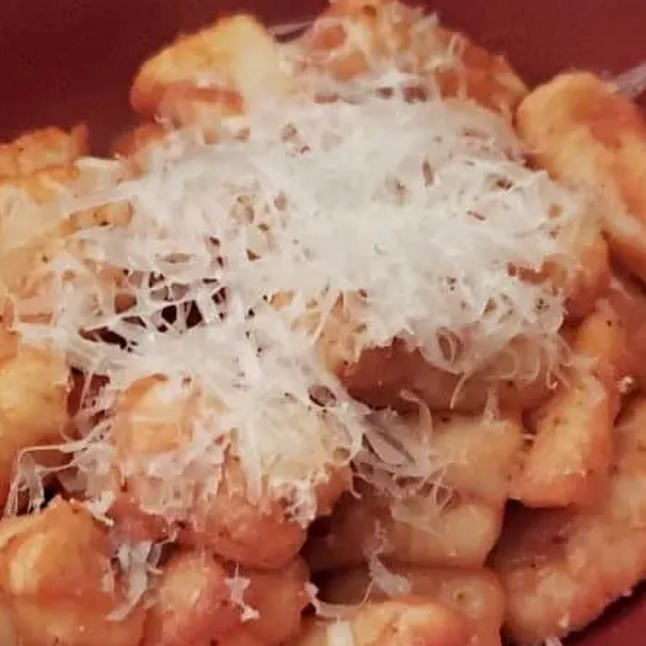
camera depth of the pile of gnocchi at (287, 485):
26.8 centimeters
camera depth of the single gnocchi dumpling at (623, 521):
28.8 centimeters
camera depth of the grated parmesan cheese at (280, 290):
28.5 centimeters
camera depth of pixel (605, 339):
29.4 centimeters
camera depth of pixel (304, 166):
29.8 centimeters
